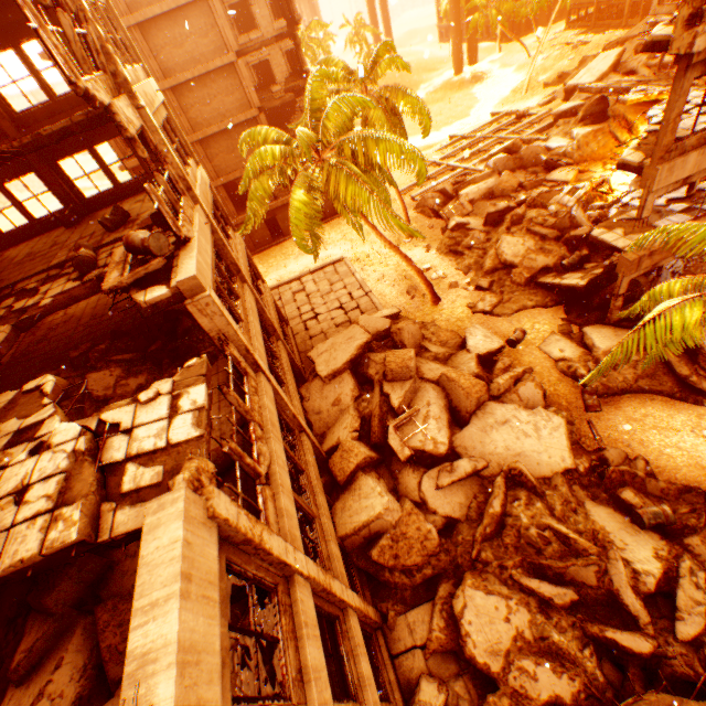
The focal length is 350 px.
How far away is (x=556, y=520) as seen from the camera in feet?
33.7

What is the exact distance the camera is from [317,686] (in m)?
4.80

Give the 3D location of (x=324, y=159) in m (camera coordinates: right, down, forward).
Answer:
(-1.13, -7.76, 14.15)

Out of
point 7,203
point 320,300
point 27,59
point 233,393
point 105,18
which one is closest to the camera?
point 233,393

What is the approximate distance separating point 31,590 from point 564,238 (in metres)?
21.7

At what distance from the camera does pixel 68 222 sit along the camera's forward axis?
13.6 metres

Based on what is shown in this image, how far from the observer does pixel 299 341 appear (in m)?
20.0

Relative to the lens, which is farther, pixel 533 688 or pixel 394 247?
pixel 394 247

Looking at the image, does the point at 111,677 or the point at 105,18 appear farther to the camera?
the point at 105,18

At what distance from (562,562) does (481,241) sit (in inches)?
660

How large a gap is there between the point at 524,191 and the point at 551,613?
77.1ft

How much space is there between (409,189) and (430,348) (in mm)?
20846

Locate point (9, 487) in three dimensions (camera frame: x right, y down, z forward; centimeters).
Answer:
(-469, 183, 482)

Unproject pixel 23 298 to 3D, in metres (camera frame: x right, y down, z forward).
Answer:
(-9.50, -1.58, 10.19)

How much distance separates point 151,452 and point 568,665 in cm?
1049

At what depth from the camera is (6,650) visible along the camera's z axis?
5.34 metres

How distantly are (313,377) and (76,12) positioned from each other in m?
12.7

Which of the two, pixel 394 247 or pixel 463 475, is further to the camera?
pixel 394 247

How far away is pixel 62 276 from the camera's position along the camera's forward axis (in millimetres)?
10516

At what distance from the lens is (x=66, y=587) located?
5.22 m

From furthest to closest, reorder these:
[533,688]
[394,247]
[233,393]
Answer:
[394,247], [533,688], [233,393]

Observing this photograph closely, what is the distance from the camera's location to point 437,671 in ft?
30.1

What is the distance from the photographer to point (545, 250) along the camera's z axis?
1791 cm
